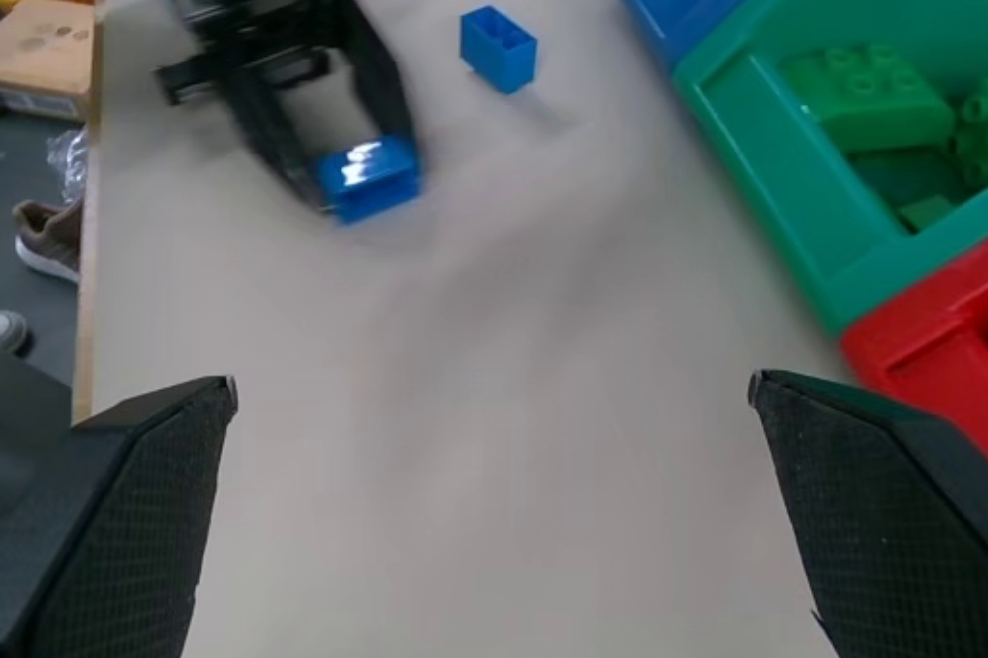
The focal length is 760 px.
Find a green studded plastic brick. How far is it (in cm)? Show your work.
Location: (866, 96)
Opposite edges: (863, 47), (873, 150)
Apparent span = √((873 - 863)² + (150 - 47)²) = 103 px
Actual span ≈ 3.6 cm
Distance from the camera = focal length × actual span / apparent span = 760 × 3.6 / 103 = 26.6 cm
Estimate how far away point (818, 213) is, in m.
0.22
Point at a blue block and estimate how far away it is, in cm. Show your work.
Location: (495, 45)
Opposite edges: (460, 22), (533, 76)
Apparent span = √((533 - 460)² + (76 - 22)²) = 91 px
Actual span ≈ 3.7 cm
Distance from the camera = focal length × actual span / apparent span = 760 × 3.7 / 91 = 30.9 cm
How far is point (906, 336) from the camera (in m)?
0.19
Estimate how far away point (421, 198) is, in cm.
28.6
